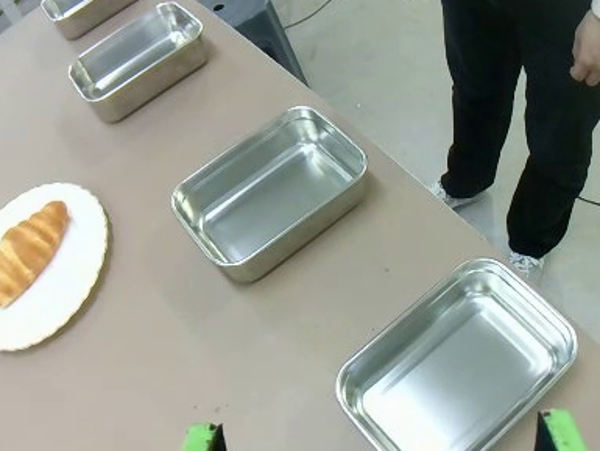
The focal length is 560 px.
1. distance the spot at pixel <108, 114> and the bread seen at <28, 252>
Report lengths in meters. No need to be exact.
0.22
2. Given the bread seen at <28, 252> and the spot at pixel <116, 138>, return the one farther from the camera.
spot at pixel <116, 138>
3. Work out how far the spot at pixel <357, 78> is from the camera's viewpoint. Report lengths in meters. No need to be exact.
2.00
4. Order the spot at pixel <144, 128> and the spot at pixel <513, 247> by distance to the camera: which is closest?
spot at pixel <144, 128>
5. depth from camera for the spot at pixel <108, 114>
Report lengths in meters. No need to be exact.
0.72
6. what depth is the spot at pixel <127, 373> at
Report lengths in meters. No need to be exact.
0.54
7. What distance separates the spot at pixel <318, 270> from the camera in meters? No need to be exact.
0.56
